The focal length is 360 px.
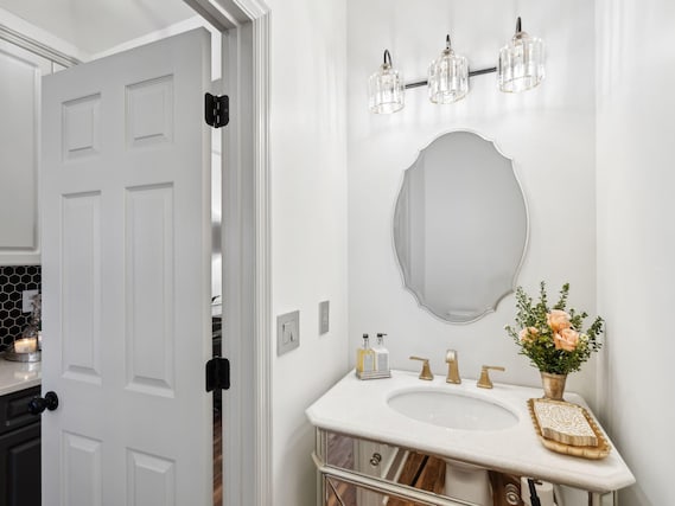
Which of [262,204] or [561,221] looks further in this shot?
[561,221]

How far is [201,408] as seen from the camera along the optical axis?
1.02 m

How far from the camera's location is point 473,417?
1.33 meters

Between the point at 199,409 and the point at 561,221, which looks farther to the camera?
the point at 561,221

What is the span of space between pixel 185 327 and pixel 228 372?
0.18m

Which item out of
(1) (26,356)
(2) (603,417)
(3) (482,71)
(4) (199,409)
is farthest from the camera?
(1) (26,356)

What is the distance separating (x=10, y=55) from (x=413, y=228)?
2087 millimetres

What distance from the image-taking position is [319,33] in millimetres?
1433

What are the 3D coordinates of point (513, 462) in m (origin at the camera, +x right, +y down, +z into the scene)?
(0.43, 0.51, 0.91)

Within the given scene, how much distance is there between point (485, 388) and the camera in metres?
1.37

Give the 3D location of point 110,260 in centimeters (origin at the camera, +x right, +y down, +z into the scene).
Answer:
(-73, 2, 114)

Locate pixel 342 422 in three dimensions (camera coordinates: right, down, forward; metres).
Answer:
(0.01, 0.51, 1.09)

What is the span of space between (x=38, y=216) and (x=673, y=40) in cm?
245

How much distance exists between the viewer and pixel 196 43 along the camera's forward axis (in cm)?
103

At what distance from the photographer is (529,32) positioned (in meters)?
1.44

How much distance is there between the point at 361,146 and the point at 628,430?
1.35 m

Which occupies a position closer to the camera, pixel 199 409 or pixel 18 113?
pixel 199 409

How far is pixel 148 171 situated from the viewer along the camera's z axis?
42.7 inches

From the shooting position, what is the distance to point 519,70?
1.34 metres

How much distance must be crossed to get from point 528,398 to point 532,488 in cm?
45

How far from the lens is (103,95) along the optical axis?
1.15 metres

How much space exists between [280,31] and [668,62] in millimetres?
975

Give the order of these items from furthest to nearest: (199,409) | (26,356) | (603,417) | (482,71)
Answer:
1. (26,356)
2. (482,71)
3. (603,417)
4. (199,409)
